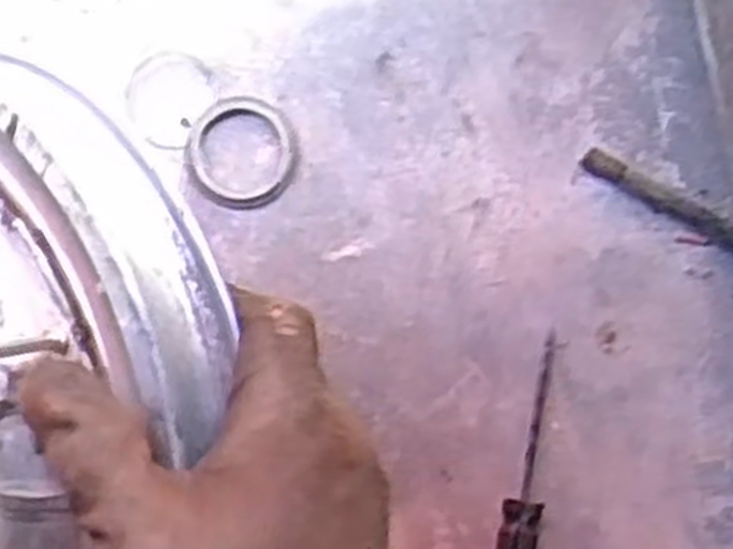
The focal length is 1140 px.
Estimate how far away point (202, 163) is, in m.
0.51
